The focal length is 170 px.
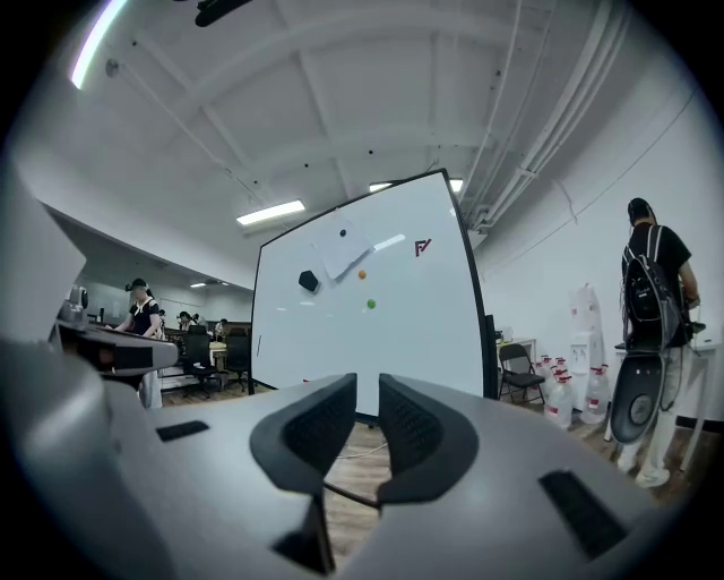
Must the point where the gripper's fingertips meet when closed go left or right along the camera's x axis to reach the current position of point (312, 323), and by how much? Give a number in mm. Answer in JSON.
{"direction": "left", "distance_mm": 223}

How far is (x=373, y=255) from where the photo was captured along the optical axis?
0.645 metres

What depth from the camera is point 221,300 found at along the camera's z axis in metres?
5.001

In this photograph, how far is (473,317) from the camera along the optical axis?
0.442 m

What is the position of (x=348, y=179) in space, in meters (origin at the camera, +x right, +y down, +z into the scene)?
(-0.309, -2.089, 2.913)

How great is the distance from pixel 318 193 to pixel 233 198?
1.875m

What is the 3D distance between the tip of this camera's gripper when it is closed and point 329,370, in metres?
0.608

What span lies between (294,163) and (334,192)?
97.4 cm

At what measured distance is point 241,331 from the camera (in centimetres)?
309.1

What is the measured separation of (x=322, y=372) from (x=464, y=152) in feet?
11.782

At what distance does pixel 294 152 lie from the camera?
2.258m

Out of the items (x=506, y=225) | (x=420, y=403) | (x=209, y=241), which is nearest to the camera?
(x=420, y=403)

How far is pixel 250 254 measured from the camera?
4.392m

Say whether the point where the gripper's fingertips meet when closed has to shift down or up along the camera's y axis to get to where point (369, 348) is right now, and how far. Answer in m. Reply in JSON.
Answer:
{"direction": "down", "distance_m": 0.151}

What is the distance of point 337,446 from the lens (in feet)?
0.267

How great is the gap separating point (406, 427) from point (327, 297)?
66.5 centimetres

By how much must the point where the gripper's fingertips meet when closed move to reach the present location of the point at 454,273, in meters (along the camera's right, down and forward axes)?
(0.282, -0.103, 0.386)

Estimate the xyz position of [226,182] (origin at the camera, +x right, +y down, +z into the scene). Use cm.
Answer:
(-269.6, -207.8, 246.6)

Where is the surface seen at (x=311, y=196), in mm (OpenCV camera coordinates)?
(-1132, -1967, 3269)

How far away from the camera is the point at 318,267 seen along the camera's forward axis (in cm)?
77.4

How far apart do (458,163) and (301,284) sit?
134.45 inches

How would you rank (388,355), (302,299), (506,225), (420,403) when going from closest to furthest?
(420,403), (388,355), (302,299), (506,225)

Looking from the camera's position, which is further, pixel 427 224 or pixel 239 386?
pixel 239 386

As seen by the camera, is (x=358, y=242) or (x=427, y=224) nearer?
(x=427, y=224)

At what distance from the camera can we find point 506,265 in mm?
2874

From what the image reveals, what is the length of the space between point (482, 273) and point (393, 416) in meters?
4.732

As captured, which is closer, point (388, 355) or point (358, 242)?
point (388, 355)
